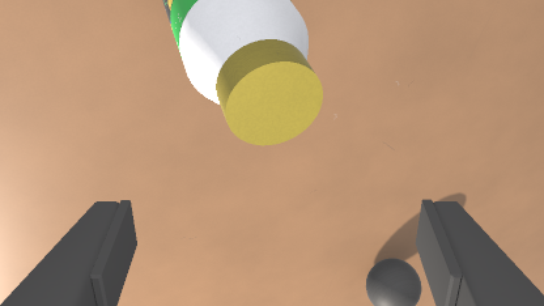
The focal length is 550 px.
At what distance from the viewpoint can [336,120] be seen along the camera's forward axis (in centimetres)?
31.3

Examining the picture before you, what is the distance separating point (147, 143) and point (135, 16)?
71 mm

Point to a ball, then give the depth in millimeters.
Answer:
[394, 287], 389 millimeters

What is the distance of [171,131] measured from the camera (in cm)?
28.4

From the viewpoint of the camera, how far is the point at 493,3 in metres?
0.29

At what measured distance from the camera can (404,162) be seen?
35.4 cm

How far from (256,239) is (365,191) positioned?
7.7 cm

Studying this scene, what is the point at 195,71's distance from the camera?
0.579 feet

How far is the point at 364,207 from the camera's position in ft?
1.22

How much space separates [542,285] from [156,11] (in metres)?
0.46

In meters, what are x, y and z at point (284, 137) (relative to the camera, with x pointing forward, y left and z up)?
(0.172, -0.004, 0.005)

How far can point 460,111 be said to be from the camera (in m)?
0.34

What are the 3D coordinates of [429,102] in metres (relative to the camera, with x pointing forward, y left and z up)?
(0.326, -0.093, 0.030)

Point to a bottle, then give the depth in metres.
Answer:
(238,33), 0.165 metres

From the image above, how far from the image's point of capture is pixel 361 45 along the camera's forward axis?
284 millimetres
